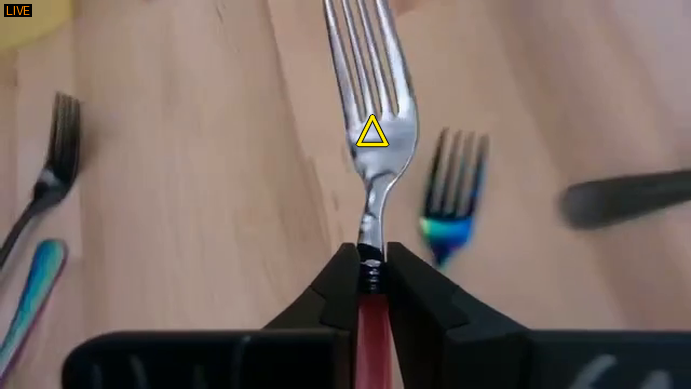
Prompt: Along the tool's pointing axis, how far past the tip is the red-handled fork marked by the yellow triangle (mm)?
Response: around 20 mm

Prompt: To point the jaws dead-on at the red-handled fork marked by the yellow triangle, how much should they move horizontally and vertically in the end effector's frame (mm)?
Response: left 1 mm, up 36 mm

